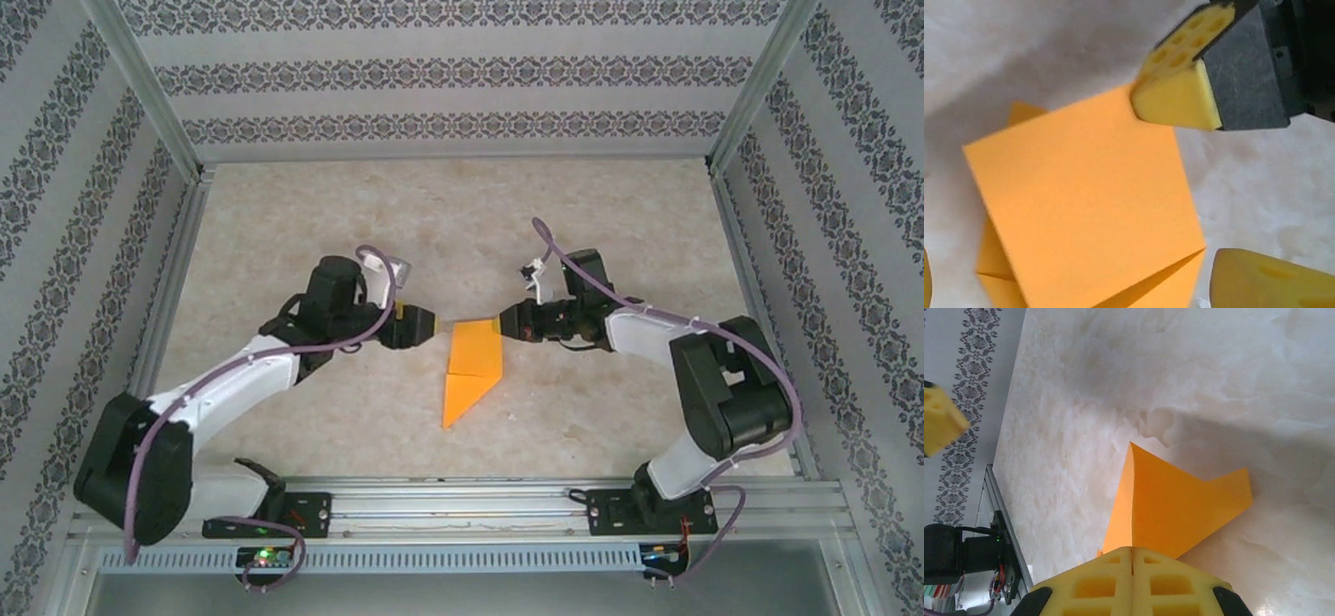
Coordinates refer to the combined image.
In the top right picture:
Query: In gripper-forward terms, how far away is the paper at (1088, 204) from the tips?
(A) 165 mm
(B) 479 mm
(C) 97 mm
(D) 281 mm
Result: (C)
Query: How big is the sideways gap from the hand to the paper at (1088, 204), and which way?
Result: right: 8 mm
